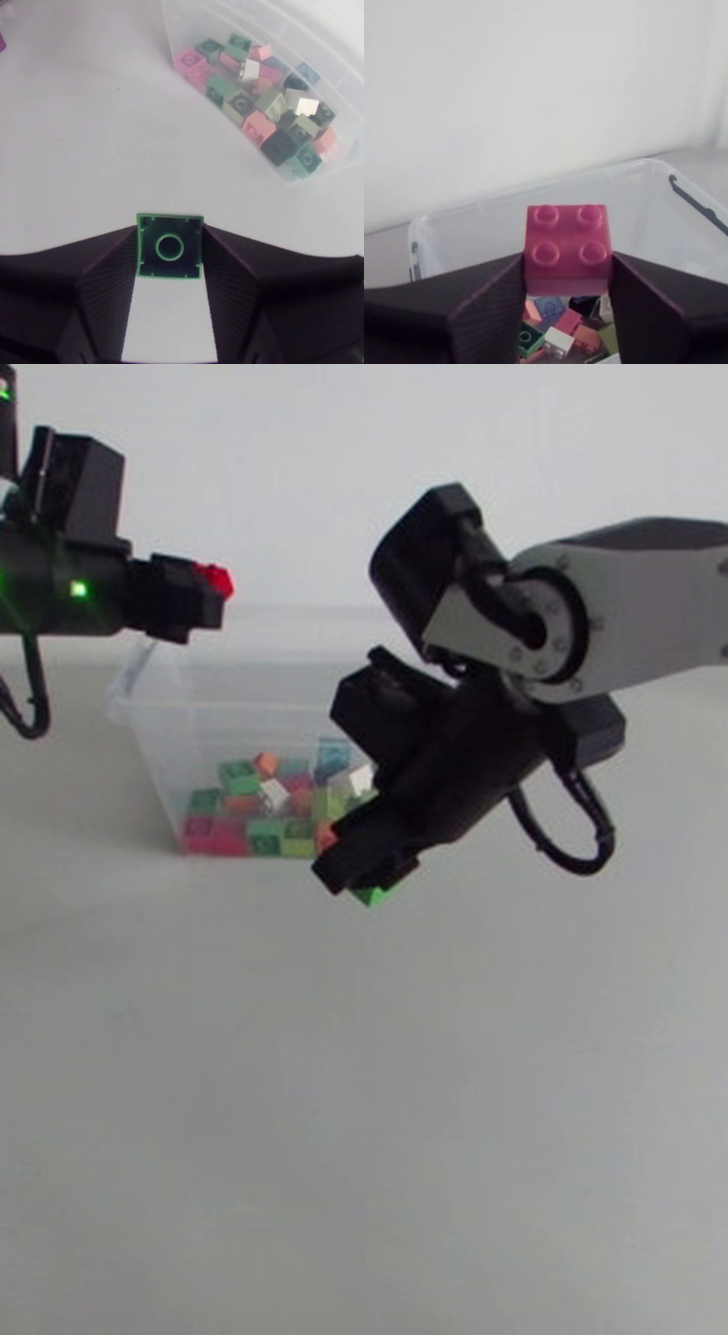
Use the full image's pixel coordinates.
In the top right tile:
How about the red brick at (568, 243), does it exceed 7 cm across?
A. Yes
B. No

B.

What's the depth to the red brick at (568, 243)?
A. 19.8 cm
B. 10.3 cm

B.

